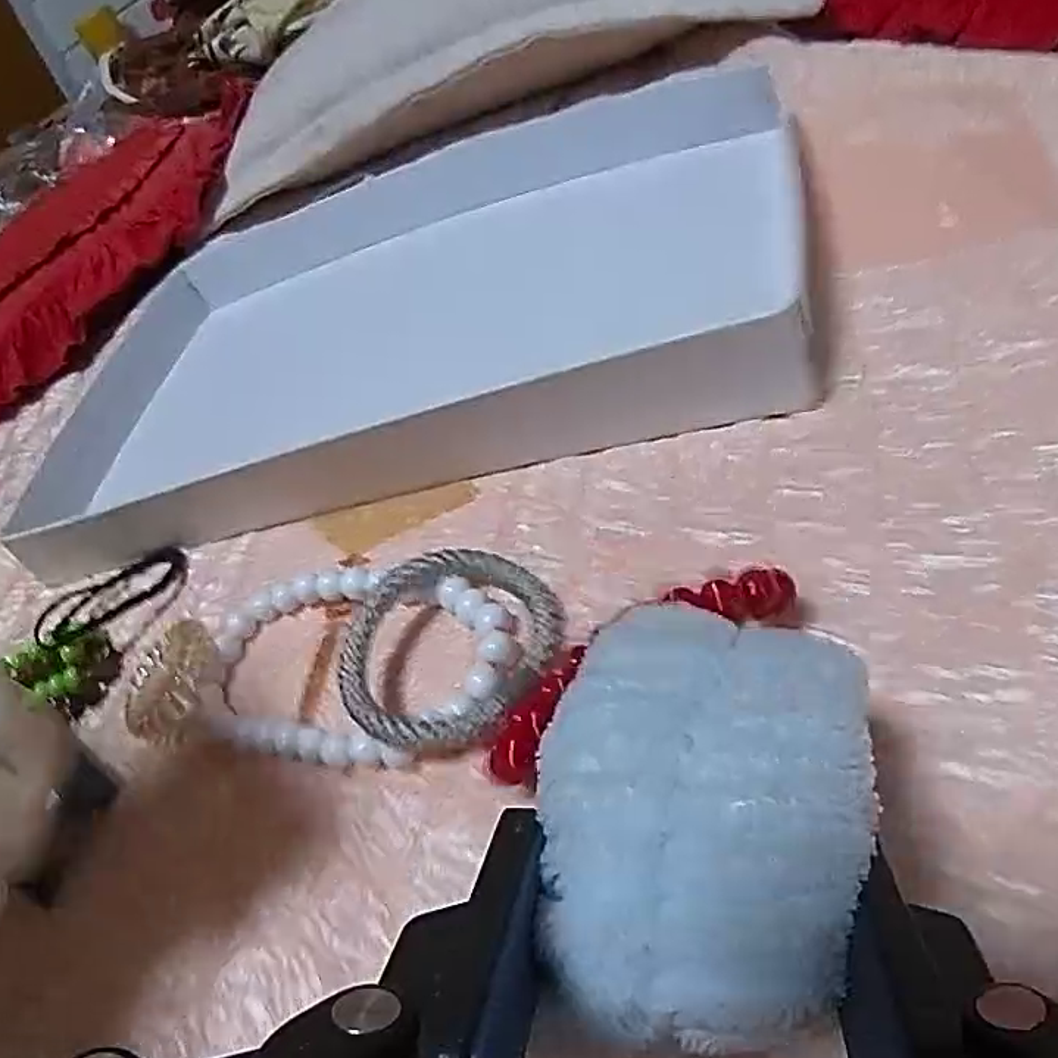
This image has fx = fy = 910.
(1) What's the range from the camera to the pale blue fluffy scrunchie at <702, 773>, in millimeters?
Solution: 104 mm
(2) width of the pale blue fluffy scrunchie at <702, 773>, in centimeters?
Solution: 4.0 cm
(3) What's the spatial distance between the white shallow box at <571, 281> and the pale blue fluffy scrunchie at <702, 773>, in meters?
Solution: 0.268 m
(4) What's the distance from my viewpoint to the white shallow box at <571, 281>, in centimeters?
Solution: 32.8 cm
